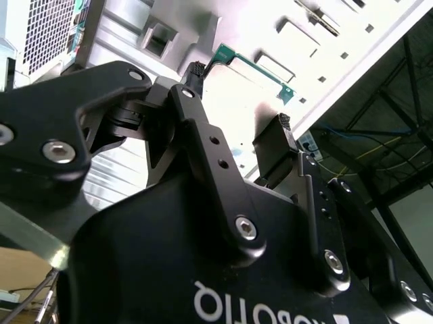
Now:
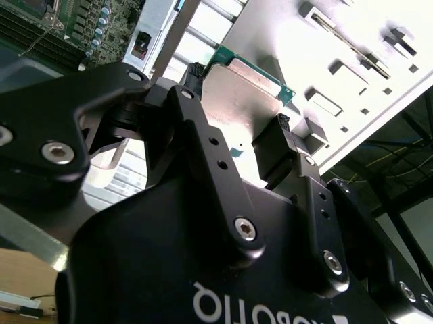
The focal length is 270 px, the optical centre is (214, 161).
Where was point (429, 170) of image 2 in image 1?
[420, 163]
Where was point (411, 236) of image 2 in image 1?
[400, 229]
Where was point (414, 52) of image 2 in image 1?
[362, 4]
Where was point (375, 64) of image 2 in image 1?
[322, 19]
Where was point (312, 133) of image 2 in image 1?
hidden
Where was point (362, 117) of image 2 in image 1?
[319, 85]
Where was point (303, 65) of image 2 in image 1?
[247, 23]
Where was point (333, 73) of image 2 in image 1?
[279, 31]
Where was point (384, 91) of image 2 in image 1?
[340, 55]
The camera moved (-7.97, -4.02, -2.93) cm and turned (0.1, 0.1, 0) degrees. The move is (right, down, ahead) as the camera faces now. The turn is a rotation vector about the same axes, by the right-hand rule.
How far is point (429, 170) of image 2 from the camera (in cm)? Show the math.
In image 1: (420, 163)
Lens distortion: small
Corrected for the turn = (420, 163) rotated by (-0.1, -0.1, 0) degrees = (419, 163)
Disparity in x = 419 − 429 = -10 px
Pixels from centre = 419 − 214 = 205 px
Depth = (focal length × move right − pixels from centre × move ahead) / disparity = (270 × (-7.97) − 205 × (-2.93)) / (-10) = (-2151.9 − (-600.65)) / (-10) = -1551.25 / (-10) = 155.1 cm
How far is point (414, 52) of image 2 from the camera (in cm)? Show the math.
In image 1: (362, 4)
Lens distortion: small
Corrected for the turn = (362, 4) rotated by (-0.1, -0.1, 0) degrees = (361, 5)
Disparity in x = 361 − 414 = -53 px
Pixels from centre = 361 − 214 = 147 px
Depth = (focal length × move right − pixels from centre × move ahead) / disparity = (270 × (-7.97) − 147 × (-2.93)) / (-53) = (-2151.9 − (-430.71)) / (-53) = -1721.19 / (-53) = 32.5 cm
